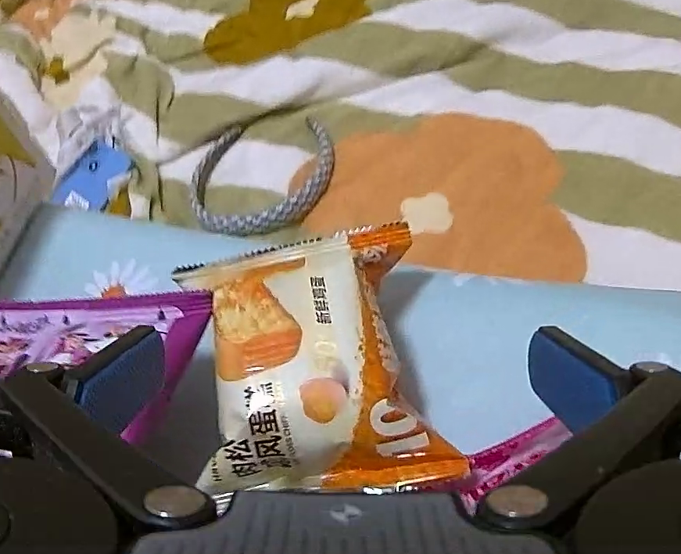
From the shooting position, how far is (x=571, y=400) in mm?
111

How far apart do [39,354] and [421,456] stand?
0.474ft

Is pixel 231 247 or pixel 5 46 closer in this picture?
pixel 231 247

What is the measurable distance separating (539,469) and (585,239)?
43.1 cm

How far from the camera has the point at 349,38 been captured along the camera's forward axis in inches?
24.20

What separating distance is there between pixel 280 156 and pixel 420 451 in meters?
0.433

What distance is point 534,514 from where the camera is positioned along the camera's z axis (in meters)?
0.058

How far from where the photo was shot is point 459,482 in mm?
201

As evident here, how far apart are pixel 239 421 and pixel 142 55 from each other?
65.8 cm

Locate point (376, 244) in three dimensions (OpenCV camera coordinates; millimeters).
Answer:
(15, -13, 237)

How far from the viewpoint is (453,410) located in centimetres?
23.3

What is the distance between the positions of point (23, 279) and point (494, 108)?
0.454 metres

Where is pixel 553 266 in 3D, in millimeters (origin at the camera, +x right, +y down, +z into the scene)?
(172, -5, 452)

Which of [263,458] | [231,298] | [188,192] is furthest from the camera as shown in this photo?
[188,192]

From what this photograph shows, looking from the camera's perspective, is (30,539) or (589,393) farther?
(589,393)

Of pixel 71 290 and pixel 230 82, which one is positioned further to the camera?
pixel 230 82

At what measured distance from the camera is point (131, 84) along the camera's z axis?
67.3cm

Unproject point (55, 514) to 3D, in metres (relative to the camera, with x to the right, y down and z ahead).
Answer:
(-0.030, 0.027, 0.054)

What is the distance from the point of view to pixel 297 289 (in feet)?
0.706

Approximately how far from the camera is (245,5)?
2.456ft

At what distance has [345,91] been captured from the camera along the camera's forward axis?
0.596 meters

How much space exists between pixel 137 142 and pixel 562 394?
1.972ft

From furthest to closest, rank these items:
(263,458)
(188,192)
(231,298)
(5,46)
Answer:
1. (5,46)
2. (188,192)
3. (231,298)
4. (263,458)
